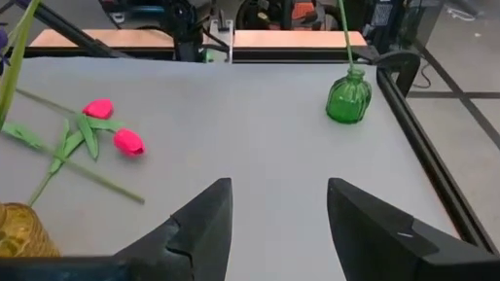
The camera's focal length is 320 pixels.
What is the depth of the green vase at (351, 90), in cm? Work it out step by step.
Physical size ≈ 8.6 cm
Opposite edges: (342, 123), (357, 70)
Apparent size = √((357 - 342)² + (123 - 70)²) = 55 px
Depth = focal length · physical size / apparent size = 320 · 8.6 / 55 = 50.0 cm
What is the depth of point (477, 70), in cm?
226.1
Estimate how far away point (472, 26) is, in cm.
279.0
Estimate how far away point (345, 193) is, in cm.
9.1
